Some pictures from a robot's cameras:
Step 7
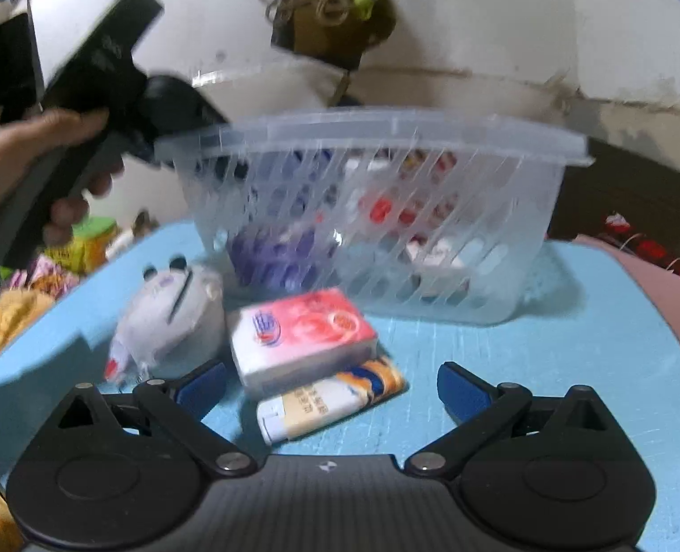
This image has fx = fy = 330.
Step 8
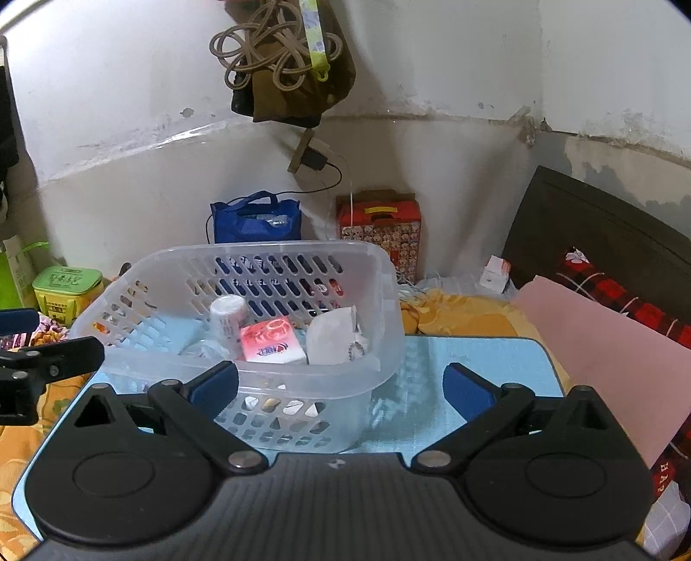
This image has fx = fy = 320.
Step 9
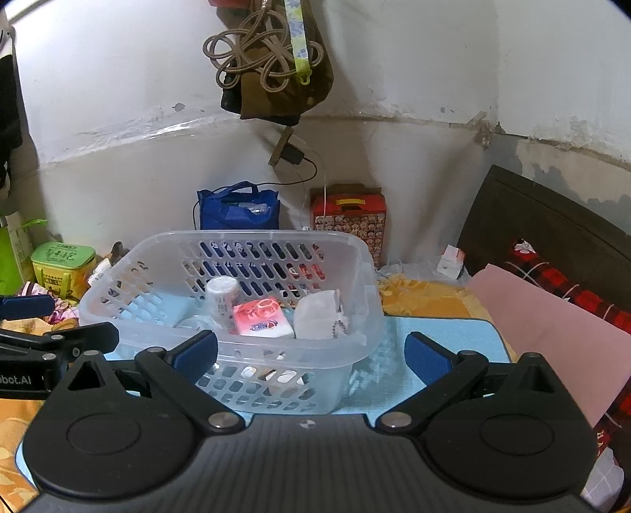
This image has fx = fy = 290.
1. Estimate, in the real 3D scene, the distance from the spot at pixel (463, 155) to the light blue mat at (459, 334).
90.6 cm
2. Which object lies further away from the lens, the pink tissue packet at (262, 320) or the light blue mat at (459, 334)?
the light blue mat
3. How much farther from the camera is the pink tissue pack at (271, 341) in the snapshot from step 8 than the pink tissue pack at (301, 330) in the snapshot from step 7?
12.7 cm
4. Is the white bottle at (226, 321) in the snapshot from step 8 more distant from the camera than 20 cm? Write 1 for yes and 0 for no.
1
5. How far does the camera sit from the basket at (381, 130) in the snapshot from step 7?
14.1 cm
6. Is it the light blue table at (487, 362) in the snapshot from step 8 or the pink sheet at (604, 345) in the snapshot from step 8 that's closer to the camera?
the light blue table
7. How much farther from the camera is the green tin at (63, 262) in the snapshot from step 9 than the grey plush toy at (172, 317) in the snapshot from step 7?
61.9 cm
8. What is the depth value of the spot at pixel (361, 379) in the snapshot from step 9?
30.5 cm
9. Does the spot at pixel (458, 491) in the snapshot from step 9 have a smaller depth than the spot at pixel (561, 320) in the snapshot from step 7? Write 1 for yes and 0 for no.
1
